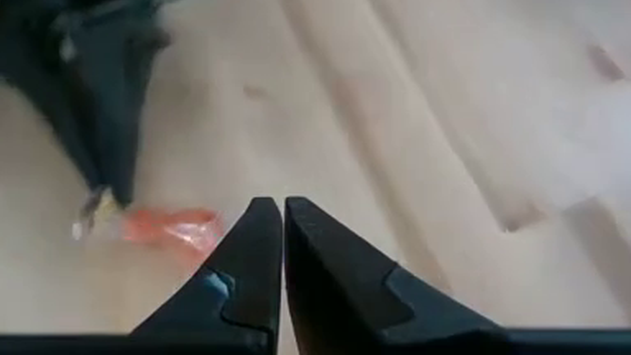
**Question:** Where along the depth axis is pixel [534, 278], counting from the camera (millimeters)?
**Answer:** 236

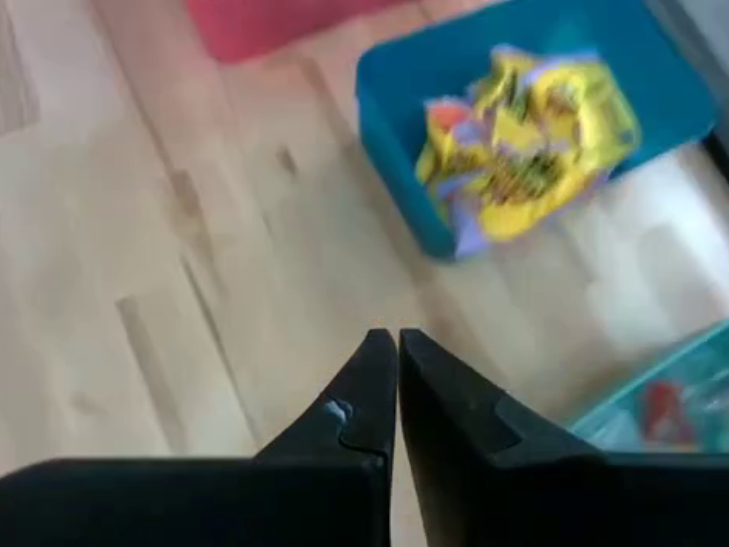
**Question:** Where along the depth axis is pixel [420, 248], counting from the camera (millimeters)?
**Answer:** 314

